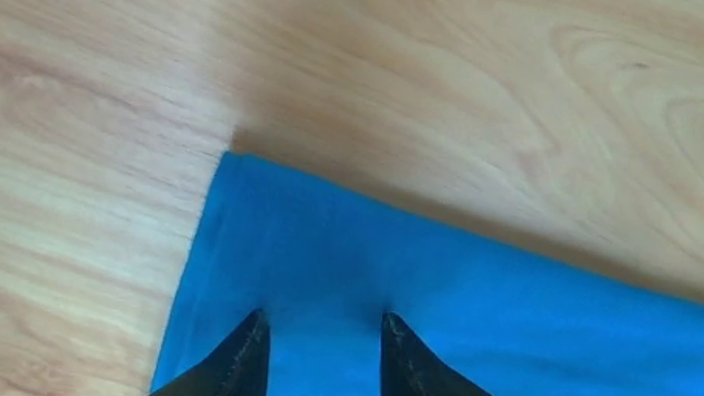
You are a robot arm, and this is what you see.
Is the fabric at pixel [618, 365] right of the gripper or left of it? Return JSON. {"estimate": "right"}
